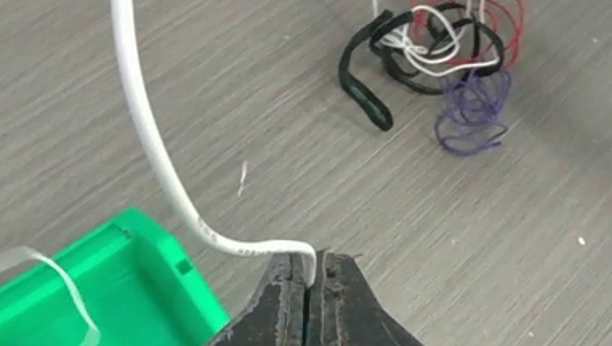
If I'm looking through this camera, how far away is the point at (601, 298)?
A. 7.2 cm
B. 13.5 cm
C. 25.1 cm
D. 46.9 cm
D
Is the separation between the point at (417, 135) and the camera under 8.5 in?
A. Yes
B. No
B
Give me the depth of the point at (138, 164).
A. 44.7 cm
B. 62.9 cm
A
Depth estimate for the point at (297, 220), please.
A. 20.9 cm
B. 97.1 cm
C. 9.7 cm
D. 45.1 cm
D
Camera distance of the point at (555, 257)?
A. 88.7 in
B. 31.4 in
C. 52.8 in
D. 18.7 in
D
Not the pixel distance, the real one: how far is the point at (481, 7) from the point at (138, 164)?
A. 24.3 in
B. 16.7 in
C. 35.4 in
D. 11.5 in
D
